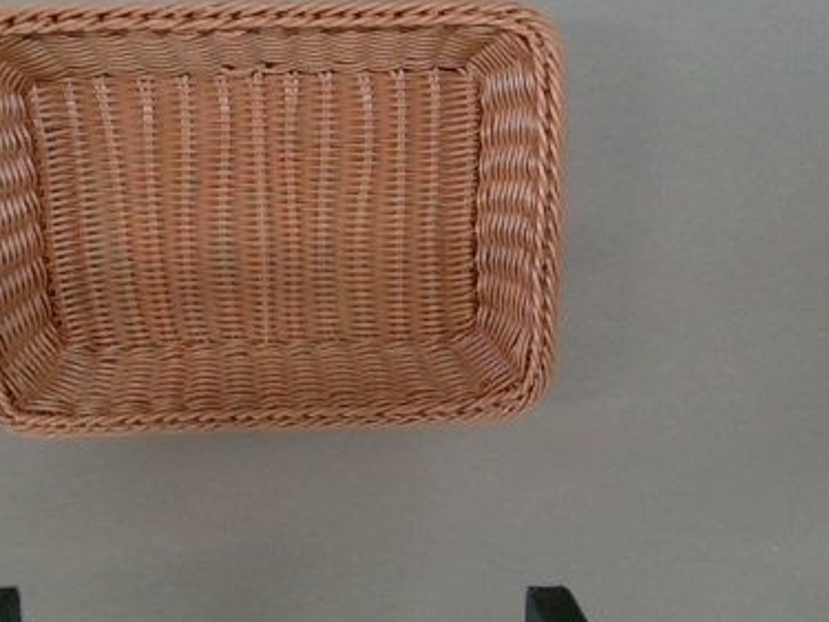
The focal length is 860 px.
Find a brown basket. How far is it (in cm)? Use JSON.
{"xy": [237, 211], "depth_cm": 53.4}
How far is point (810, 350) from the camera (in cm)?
58.0
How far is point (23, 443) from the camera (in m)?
0.564
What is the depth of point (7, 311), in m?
0.505
